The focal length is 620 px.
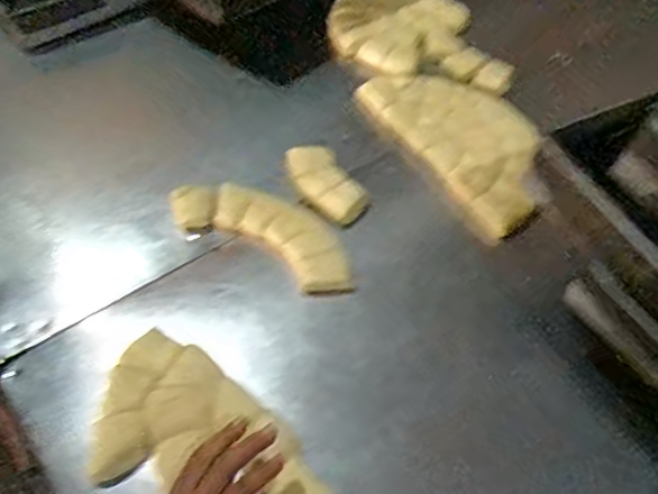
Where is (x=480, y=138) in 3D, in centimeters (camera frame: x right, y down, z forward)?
(20.4, -14.6, 84.1)

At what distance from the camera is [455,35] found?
0.994 metres

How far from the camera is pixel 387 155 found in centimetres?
85.3

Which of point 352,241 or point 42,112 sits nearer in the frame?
point 352,241

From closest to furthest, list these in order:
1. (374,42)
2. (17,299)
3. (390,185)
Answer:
1. (17,299)
2. (390,185)
3. (374,42)

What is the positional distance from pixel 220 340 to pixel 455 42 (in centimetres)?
62.3

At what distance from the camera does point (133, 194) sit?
2.599 feet

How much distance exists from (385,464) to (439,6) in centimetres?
75.0

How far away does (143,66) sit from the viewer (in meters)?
1.050

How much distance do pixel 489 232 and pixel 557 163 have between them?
19.5 centimetres

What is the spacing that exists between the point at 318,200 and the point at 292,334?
186mm

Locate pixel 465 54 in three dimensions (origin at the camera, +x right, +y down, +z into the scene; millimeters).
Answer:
(212, -300, 972)

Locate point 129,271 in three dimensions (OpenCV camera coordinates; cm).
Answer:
(-23.2, 2.8, 72.7)

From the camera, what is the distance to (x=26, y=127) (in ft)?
3.497

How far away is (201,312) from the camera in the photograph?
686 mm

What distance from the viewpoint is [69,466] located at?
0.584 m

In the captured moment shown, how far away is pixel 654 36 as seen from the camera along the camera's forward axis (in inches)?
70.44

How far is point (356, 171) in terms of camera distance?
84.5cm

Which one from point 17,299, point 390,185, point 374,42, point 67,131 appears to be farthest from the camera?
point 67,131

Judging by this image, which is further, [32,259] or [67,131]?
[67,131]

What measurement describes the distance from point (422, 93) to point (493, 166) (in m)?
0.171

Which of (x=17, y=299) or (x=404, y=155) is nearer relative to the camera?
(x=17, y=299)

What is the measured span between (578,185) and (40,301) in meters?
0.572
